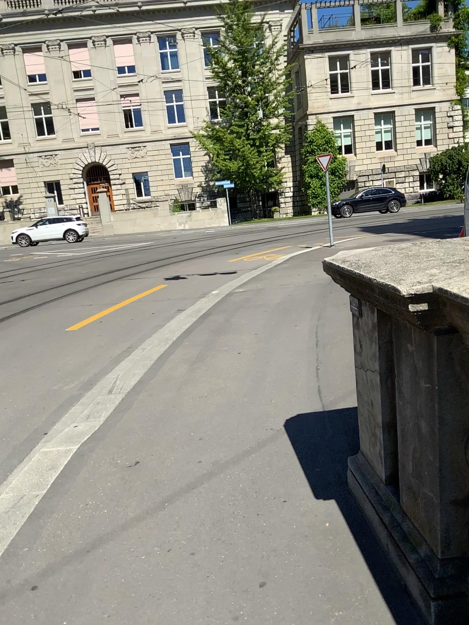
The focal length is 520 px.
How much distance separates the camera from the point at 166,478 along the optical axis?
2.63m

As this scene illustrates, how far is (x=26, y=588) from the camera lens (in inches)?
77.7

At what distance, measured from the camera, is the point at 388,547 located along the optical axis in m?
1.84

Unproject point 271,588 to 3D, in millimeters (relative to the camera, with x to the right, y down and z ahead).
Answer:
(126, 978, 1832)

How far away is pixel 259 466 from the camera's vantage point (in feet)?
8.64

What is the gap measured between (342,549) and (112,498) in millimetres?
1136

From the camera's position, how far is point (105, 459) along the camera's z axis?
9.61ft

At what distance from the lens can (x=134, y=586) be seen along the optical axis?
1.91 metres

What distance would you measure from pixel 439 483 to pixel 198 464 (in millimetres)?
1486

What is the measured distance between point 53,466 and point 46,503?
681mm

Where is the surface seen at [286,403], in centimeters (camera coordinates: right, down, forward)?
(34, 62, 351)

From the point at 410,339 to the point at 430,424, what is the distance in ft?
0.82

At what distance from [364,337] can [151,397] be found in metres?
2.23

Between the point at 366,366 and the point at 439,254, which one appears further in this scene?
the point at 366,366

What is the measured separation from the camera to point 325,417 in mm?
3135

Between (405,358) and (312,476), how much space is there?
1.11 meters

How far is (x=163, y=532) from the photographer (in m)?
2.21

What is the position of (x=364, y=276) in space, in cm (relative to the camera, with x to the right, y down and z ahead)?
(40, -11, 163)

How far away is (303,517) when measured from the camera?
7.18 ft
